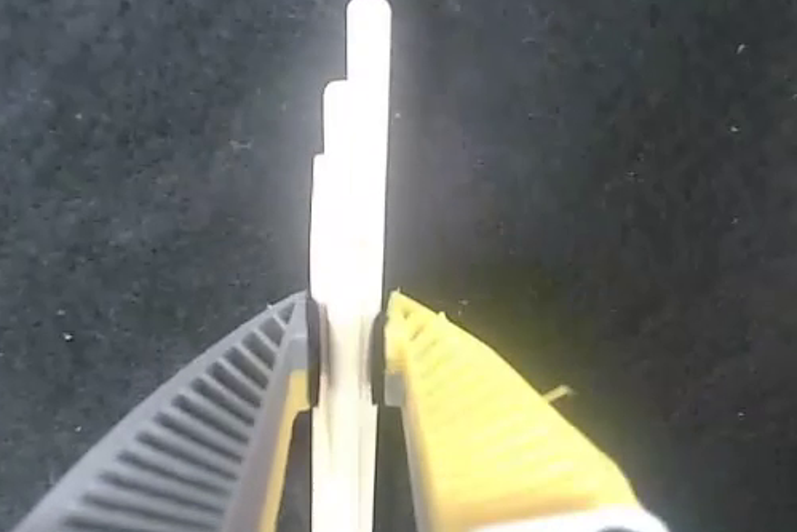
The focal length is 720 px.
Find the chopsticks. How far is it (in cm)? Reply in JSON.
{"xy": [358, 158], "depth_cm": 11.8}
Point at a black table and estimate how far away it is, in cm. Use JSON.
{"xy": [708, 79], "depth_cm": 12.9}
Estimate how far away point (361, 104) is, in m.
0.120
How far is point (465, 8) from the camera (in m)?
0.121
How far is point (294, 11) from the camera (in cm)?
11.8
